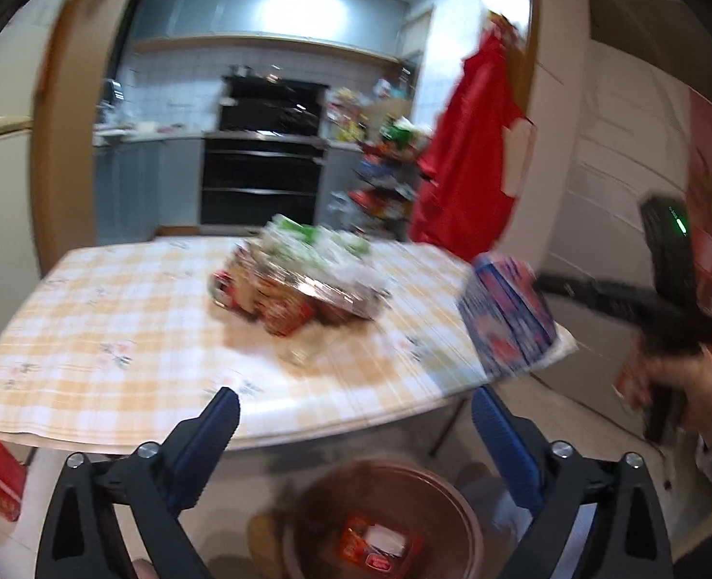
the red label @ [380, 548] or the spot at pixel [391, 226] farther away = spot at pixel [391, 226]
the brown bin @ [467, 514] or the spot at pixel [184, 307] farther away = spot at pixel [184, 307]
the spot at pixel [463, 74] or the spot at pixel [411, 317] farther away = spot at pixel [463, 74]
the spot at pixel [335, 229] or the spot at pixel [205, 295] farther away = spot at pixel [335, 229]
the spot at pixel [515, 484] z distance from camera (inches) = 3
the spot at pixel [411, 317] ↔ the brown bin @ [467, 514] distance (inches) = 14
